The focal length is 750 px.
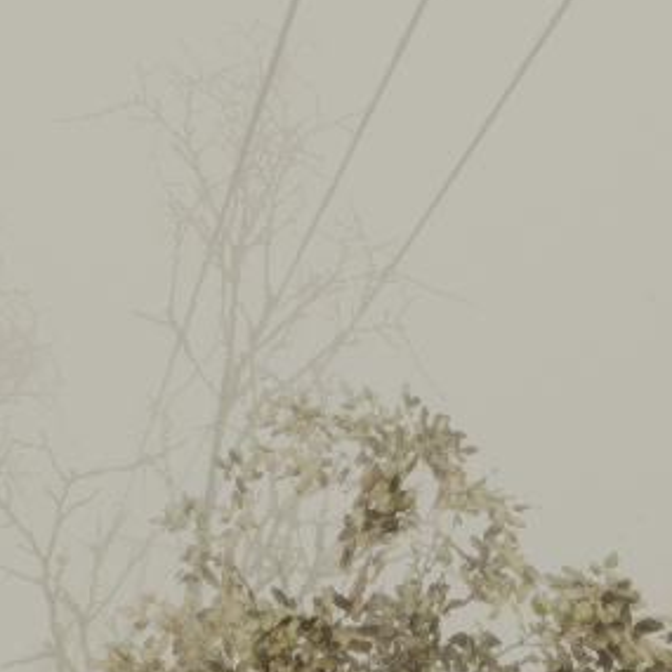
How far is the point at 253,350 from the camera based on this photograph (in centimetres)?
981

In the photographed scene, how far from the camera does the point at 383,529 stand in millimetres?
2592

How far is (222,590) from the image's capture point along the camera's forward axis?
2.95 metres

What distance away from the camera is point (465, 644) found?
3.50m

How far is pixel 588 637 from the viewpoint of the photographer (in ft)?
9.40

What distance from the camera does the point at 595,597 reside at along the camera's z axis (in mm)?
2471

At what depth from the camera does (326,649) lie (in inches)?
118
